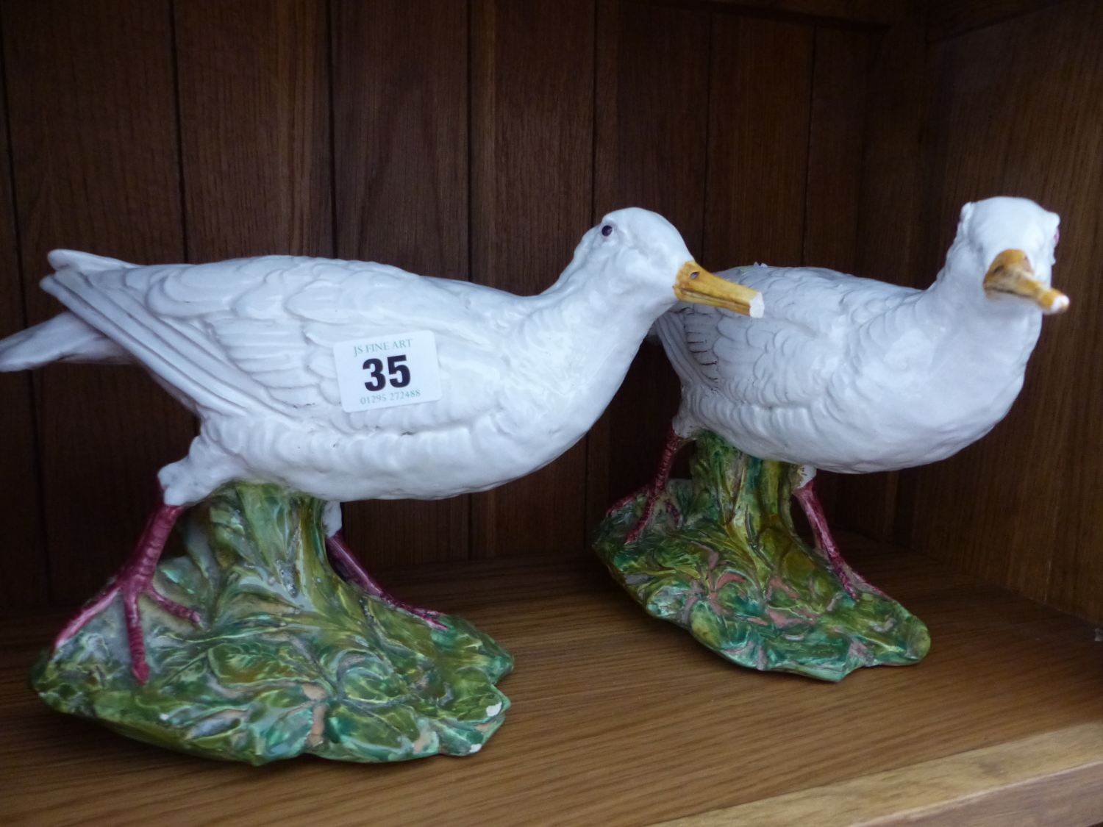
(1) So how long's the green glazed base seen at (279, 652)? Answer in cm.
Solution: 18.1 cm, roughly.
